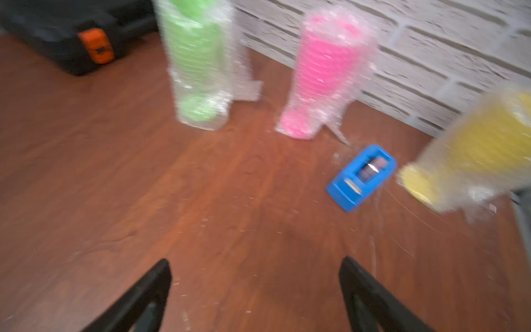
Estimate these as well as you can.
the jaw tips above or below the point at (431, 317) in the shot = Above.
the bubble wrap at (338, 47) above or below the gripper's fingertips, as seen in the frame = Above.
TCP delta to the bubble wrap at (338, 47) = 9.8 centimetres right, 10.4 centimetres up and 20.1 centimetres forward.
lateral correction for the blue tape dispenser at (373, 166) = Right.
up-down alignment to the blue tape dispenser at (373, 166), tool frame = 4.7 centimetres down.
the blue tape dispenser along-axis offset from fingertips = 19.8 centimetres.
